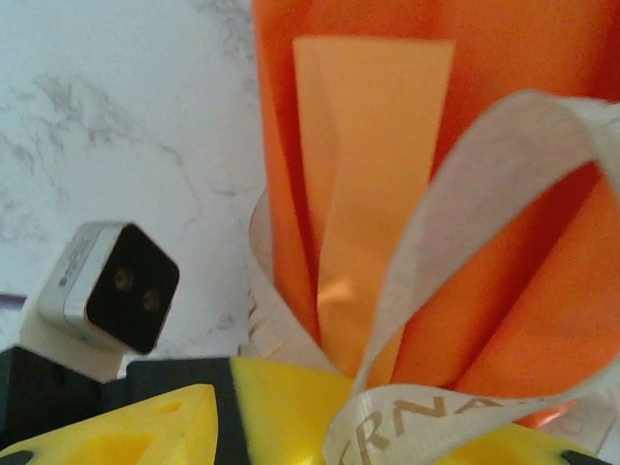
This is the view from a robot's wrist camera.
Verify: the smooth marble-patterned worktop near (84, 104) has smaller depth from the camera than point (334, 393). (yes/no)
No

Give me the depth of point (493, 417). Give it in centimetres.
About 7.3 centimetres

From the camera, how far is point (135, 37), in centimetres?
About 23.8 centimetres

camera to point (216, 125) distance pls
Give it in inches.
About 8.8 inches

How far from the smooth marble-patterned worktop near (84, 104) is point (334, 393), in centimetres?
About 23.6 centimetres

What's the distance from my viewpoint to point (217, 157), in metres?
About 0.226 metres

